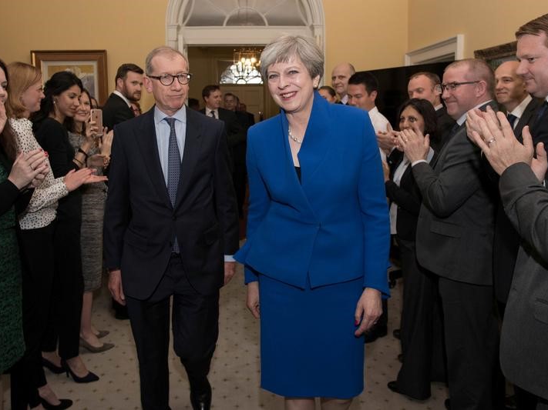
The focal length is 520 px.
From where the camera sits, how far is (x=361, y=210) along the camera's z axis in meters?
2.08

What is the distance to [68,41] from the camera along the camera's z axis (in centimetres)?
775

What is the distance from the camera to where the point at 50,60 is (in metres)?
7.74

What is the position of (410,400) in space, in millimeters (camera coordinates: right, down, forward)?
(795, 1141, 3069)

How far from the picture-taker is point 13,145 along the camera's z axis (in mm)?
2222

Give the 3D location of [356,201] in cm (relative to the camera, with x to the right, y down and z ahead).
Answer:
(32, -1, 206)

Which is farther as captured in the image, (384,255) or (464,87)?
(464,87)

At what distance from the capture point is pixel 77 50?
772cm

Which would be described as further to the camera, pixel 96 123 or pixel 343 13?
pixel 343 13

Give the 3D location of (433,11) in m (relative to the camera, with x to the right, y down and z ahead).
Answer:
(2.15, -2.62, 7.10)

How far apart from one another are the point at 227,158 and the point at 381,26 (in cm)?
632

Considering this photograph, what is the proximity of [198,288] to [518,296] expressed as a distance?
4.68 ft

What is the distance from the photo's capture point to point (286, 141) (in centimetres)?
205

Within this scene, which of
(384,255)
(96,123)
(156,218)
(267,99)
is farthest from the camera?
(267,99)

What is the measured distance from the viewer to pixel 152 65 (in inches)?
98.6

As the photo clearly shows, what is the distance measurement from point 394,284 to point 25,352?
12.0 ft

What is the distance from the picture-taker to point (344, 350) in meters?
2.08

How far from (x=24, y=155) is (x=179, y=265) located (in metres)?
0.86

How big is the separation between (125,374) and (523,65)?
2898mm

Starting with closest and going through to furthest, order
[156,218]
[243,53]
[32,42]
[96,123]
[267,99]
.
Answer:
[156,218] < [96,123] < [32,42] < [243,53] < [267,99]

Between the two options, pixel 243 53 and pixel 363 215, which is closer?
pixel 363 215

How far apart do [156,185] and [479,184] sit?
4.92 feet

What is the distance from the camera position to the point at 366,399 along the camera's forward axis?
3.09 meters
